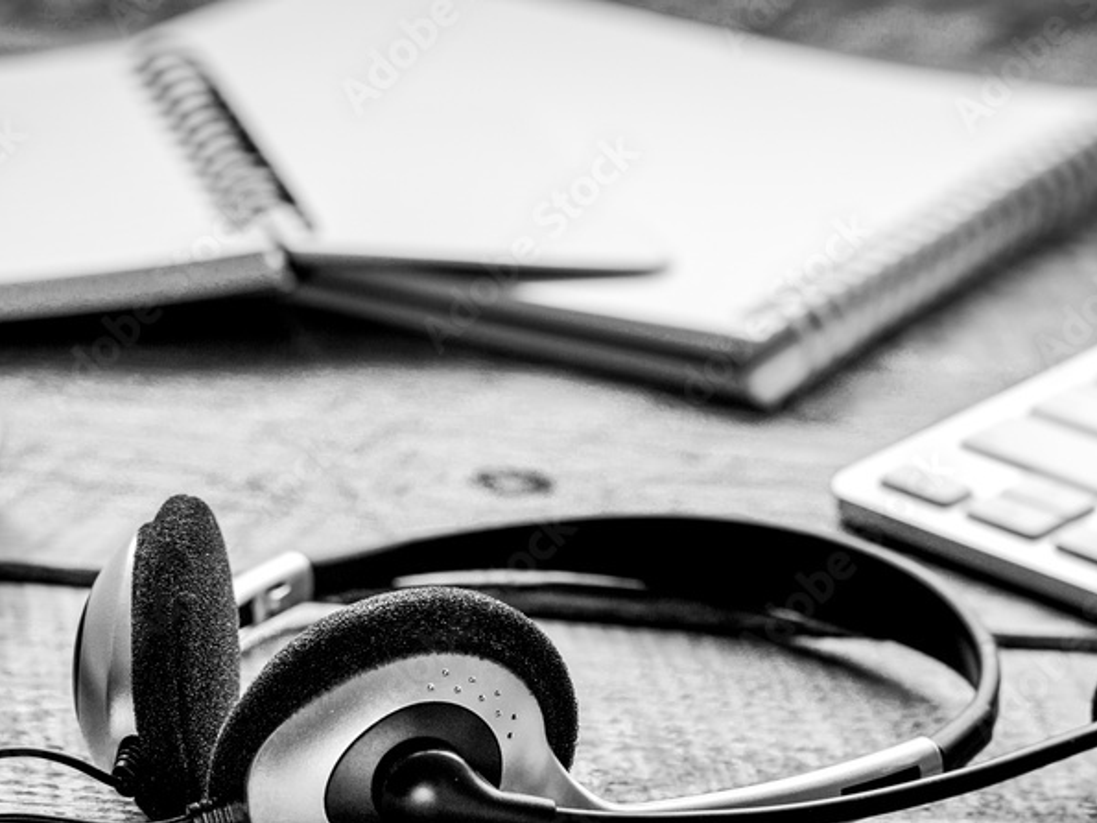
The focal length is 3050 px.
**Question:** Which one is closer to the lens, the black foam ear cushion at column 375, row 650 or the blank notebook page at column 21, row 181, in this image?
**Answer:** black foam ear cushion

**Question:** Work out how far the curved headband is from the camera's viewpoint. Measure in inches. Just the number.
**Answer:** 25.4

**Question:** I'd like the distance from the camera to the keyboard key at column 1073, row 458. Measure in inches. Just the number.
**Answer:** 27.1

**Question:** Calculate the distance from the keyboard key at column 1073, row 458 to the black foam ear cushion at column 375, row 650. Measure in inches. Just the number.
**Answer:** 9.3

